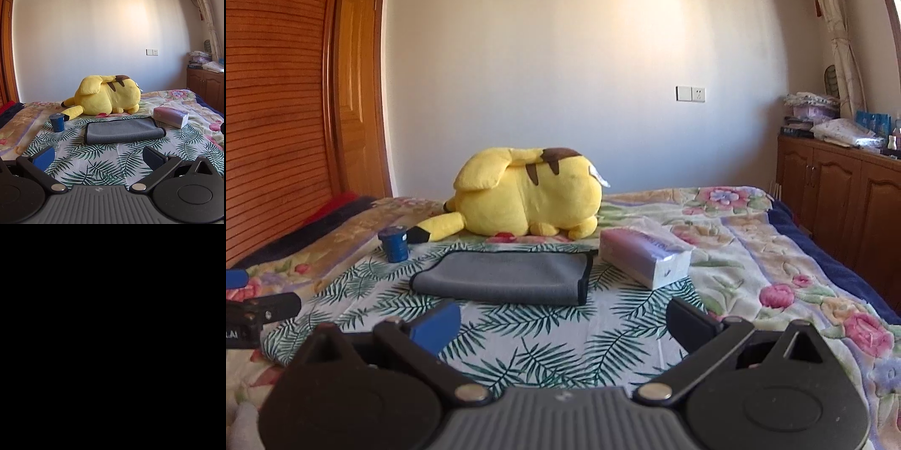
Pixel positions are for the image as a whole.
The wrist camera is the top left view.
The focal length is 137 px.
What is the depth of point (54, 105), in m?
0.958
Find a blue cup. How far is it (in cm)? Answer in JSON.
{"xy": [56, 122], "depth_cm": 54.2}
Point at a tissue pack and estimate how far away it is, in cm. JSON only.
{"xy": [171, 117], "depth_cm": 53.3}
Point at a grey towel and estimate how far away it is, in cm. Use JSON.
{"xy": [123, 130], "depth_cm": 51.8}
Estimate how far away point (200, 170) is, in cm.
7.5
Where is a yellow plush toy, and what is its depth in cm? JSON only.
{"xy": [107, 98], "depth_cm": 74.9}
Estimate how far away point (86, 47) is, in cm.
157.8
